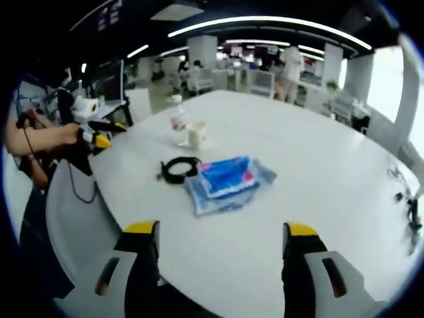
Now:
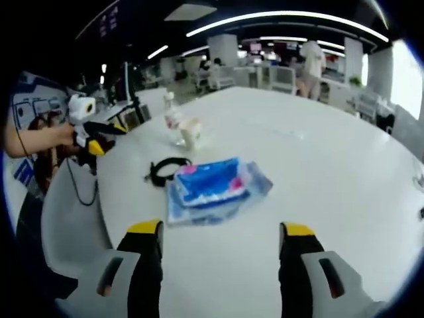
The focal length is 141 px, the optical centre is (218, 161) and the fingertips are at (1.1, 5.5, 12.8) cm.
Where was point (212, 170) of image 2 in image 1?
[228, 166]
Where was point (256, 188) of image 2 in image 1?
[263, 179]
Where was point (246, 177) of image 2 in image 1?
[254, 171]
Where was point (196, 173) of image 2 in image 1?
[214, 169]
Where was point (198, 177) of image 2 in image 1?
[217, 172]
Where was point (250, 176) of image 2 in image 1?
[256, 170]
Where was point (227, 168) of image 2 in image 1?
[239, 164]
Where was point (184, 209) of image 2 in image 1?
[208, 200]
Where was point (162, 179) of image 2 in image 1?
[178, 176]
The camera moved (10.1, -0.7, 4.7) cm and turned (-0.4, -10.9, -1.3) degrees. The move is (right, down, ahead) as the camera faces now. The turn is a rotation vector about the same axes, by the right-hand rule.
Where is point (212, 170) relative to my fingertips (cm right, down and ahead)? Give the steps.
Match in image 1: (228, 166)
Lens distortion: small
Without the rotation = (228, 166) rotated by (0.4, 10.9, 1.3) degrees = (256, 166)
Disparity in x = 256 − 212 = 44 px
Pixels from centre = 256 − 218 = 38 px
Depth = (focal length × move right − pixels from centre × move ahead) / disparity = (141 × 10.1 − 38 × 4.7) / 44 = (1424.1 − 178.6) / 44 = 1245.5 / 44 = 28.3 cm
Right of the camera = (x − centre x) × depth / focal length = (212 − 218) × 28.3 / 141 = -1.2 cm
Down from the camera = (y − centre y) × depth / focal length = (170 − 161) × 28.3 / 141 = 1.8 cm
Offset = (right, down, depth) − fingertips = (-1.2, 1.8, 28.3) − (1.1, 5.5, 12.8) = (-2.3, -3.7, 15.5) cm
Between the fingers? no
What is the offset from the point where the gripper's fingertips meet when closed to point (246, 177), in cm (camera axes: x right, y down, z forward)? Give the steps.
Match in image 1: (254, 171)
Lens distortion: small
Without the rotation = (254, 171) rotated by (0.4, 10.9, 1.3) degrees = (284, 172)
Disparity in x = 284 − 246 = 38 px
Pixels from centre = 284 − 218 = 66 px
Depth = (focal length × move right − pixels from centre × move ahead) / disparity = (141 × 10.1 − 66 × 4.7) / 38 = (1424.1 − 310.2) / 38 = 1113.9 / 38 = 29.3 cm
Right of the camera = (x − centre x) × depth / focal length = (246 − 218) × 29.3 / 141 = 5.8 cm
Down from the camera = (y − centre y) × depth / focal length = (177 − 161) × 29.3 / 141 = 3.3 cm
Offset = (right, down, depth) − fingertips = (5.8, 3.3, 29.3) − (1.1, 5.5, 12.8) = (4.7, -2.2, 16.5) cm
Between the fingers? no
